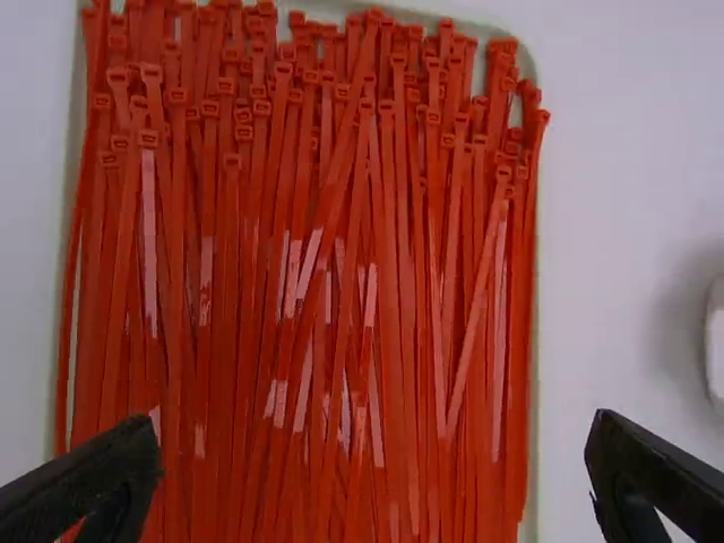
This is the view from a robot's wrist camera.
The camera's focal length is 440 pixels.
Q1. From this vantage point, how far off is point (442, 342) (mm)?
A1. 253 millimeters

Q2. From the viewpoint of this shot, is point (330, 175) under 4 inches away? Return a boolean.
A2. false

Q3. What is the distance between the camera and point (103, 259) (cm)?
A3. 21.5 centimeters

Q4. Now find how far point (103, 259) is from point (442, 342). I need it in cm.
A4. 18.3 centimeters

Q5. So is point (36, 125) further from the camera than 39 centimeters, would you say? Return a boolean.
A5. false

